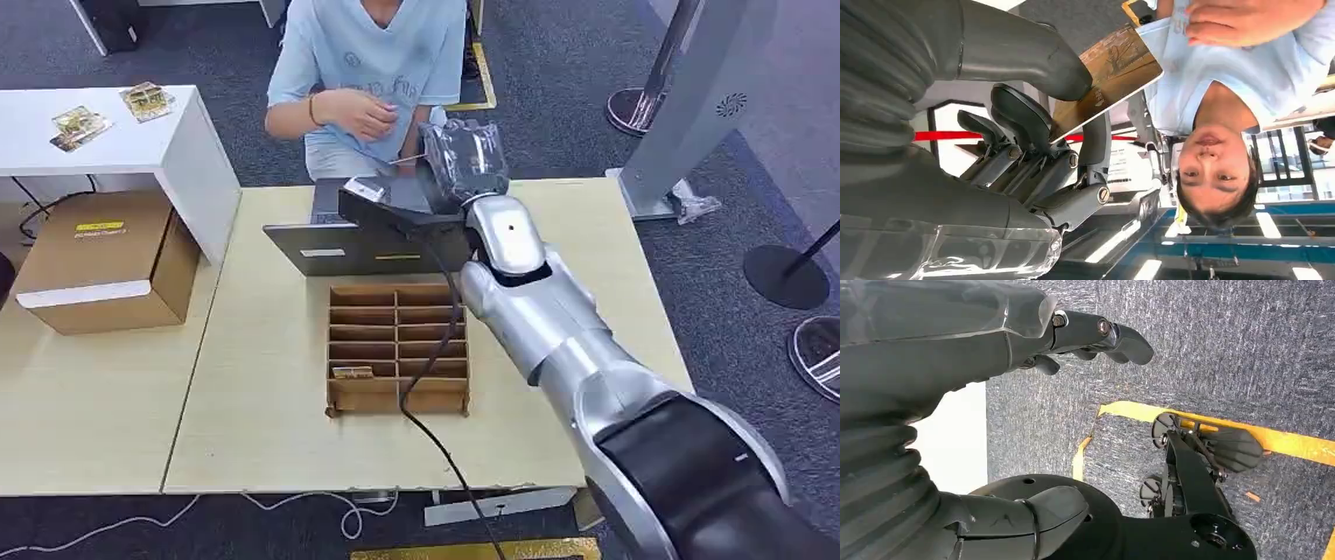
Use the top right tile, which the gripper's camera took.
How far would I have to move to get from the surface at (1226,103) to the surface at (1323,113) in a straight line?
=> 8 feet
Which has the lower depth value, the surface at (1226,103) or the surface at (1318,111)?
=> the surface at (1226,103)
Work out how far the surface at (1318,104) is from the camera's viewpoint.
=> 7 feet
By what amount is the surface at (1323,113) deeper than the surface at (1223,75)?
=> 5 feet
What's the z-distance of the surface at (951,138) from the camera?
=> 4 feet
